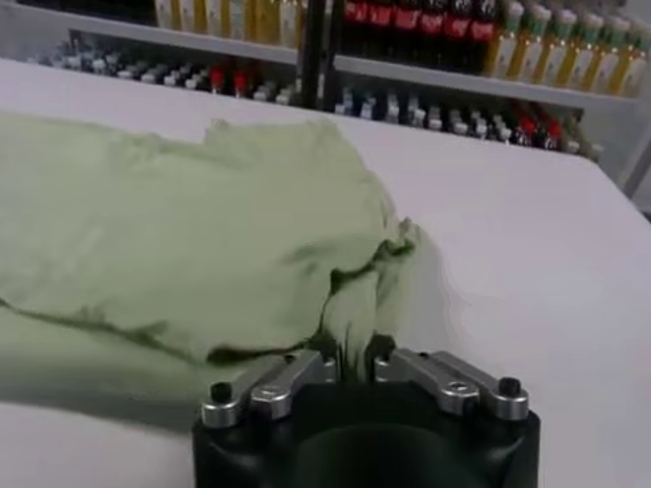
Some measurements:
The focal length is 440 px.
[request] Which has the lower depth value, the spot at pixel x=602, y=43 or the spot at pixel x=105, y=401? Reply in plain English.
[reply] Of the spot at pixel x=602, y=43 and the spot at pixel x=105, y=401, the one in front from the camera's view is the spot at pixel x=105, y=401.
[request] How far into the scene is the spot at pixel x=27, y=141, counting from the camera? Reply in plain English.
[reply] The spot at pixel x=27, y=141 is at a depth of 458 mm.
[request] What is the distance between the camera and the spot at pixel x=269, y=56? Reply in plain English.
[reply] The estimated depth of the spot at pixel x=269, y=56 from the camera is 1299 mm.
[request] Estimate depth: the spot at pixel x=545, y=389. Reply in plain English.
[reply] From the lens, the spot at pixel x=545, y=389 is about 282 mm away.
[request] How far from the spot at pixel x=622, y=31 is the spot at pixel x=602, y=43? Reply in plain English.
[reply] Measured point to point, the spot at pixel x=602, y=43 and the spot at pixel x=622, y=31 are 52 mm apart.
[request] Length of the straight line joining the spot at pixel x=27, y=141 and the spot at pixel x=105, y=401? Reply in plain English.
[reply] The spot at pixel x=27, y=141 and the spot at pixel x=105, y=401 sit about 340 mm from each other.
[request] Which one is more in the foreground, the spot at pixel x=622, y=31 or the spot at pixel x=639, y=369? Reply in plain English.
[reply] Of the spot at pixel x=622, y=31 and the spot at pixel x=639, y=369, the shallower in depth is the spot at pixel x=639, y=369.
